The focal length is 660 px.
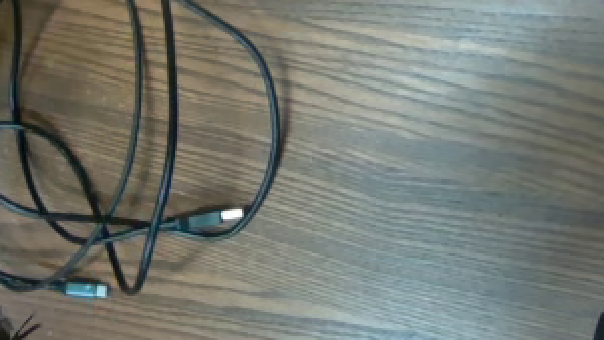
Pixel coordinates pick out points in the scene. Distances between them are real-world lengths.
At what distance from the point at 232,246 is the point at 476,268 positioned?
0.144 meters

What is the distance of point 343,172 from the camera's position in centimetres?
36.6

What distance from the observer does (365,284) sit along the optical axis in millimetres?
377

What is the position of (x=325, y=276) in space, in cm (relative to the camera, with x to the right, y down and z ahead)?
(1.3, 6.1, 38.5)

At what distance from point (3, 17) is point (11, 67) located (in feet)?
0.112

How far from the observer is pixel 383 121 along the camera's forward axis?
350 mm

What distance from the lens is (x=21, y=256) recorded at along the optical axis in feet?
1.550

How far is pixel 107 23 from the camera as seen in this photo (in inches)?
15.78

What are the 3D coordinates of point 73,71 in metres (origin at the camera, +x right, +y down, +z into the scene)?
(-0.148, -0.064, 0.419)

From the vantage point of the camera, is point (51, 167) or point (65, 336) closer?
point (51, 167)

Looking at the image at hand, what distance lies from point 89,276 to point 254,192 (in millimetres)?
145

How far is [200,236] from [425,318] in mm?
143

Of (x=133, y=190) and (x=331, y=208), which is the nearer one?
(x=331, y=208)

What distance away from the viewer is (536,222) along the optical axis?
333 millimetres

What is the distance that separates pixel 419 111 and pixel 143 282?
0.216 metres

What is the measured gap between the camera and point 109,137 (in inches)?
16.56

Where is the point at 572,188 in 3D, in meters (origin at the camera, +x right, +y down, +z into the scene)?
(0.133, 0.009, 0.322)

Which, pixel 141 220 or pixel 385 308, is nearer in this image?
pixel 385 308

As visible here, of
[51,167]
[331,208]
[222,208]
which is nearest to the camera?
[331,208]

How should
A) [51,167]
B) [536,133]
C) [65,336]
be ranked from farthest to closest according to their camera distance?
[65,336]
[51,167]
[536,133]

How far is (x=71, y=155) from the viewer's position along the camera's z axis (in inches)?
17.11

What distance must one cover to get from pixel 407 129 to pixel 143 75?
167mm

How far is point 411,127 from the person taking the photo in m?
0.345
